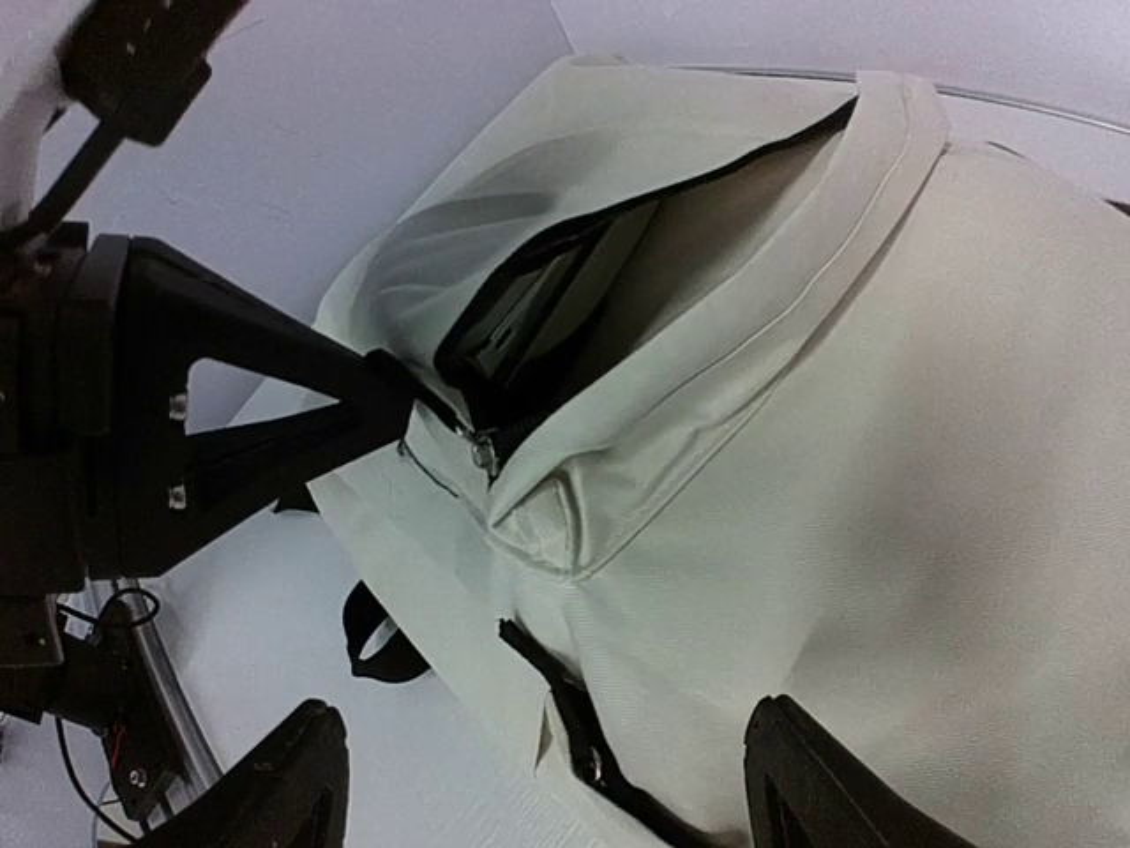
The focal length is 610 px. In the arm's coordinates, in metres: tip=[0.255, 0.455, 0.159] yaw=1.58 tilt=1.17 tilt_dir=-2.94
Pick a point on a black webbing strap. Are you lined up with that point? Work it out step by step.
Black webbing strap: pixel (398, 663)
Spot straight below the gripper: (662, 760)
Gap right in the picture ≈ -0.145 m
Gap up in the picture ≈ 0.061 m
Picture right, in the arm's axes = (cos(yaw), sin(yaw)) = (cos(1.58), sin(1.58)) = (-0.009, 1.000)
Picture up, in the arm's axes = (-sin(yaw), cos(yaw)) = (-1.000, -0.009)
Move = gap right × picture right + gap up × picture up = -0.145 × (-0.009, 1.000) + 0.061 × (-1.000, -0.009) = (-0.060, -0.146) m
Target = tip + move = (0.255, 0.455) + (-0.060, -0.146) = (0.195, 0.309) m
Distance to move = √((-0.060)² + (-0.146)²) = 0.158 m
Lined up (within 0.02 m)? 0.158 ≥ 0.02, so no
